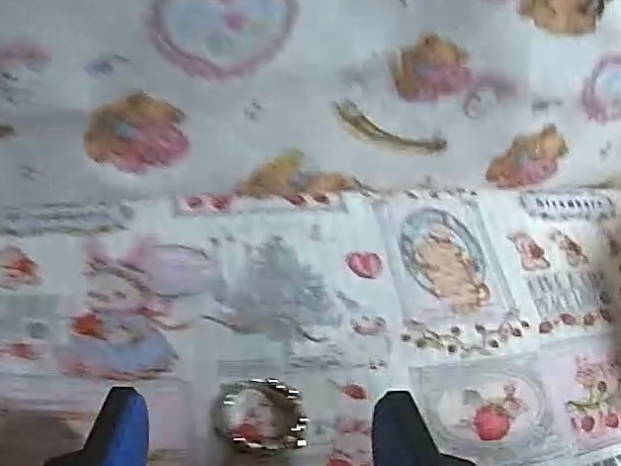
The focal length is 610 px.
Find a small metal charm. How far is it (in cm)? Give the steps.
Location: (270, 423)
Edges: (213, 416), (305, 416)
Size in the image = 305 - 213 = 92 px
True size ~ 2.3 cm
Distance = focal length * true size / size in the image = 610 * 2.3 / 92 = 15.2 cm
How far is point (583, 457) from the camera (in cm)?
14.2
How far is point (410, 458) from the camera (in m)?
0.093
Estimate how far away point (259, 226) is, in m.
0.182
